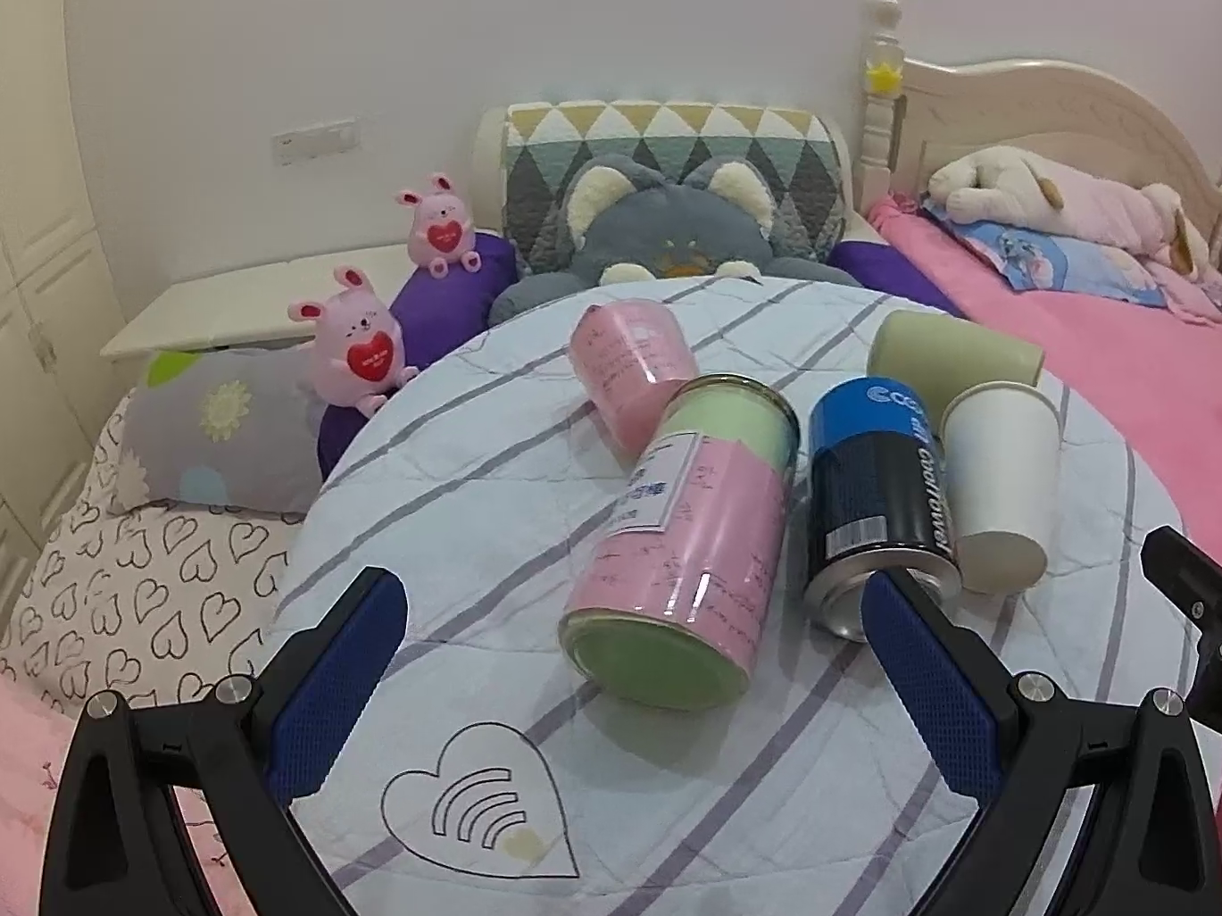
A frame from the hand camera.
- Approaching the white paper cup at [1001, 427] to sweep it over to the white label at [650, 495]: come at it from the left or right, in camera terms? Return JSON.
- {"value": "right"}
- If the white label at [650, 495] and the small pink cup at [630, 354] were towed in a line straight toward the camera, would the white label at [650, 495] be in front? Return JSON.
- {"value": "yes"}
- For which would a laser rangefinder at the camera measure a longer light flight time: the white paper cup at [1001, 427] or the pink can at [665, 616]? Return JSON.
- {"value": "the white paper cup"}
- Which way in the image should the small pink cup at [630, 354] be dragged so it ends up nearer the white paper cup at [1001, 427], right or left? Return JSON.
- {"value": "right"}
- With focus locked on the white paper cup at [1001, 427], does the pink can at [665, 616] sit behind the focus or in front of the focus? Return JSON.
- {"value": "in front of the focus"}
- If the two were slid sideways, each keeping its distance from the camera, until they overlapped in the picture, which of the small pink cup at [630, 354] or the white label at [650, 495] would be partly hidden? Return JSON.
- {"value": "the small pink cup"}
